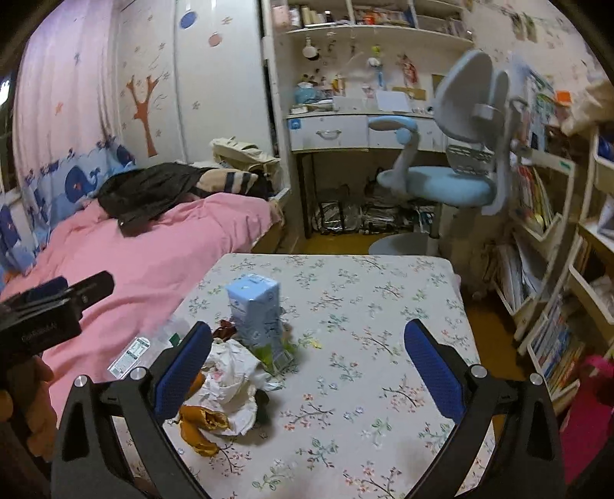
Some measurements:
What's the z-distance of point (464, 109) from the camera? I need it in cm.

Approximately 43.3 centimeters

What's the z-distance of point (164, 180) from the camera? I need it in cm.

Approximately 82.5 centimeters

What's the z-distance of point (280, 111) from the camera? I need it in cm.

Approximately 102.3 centimeters

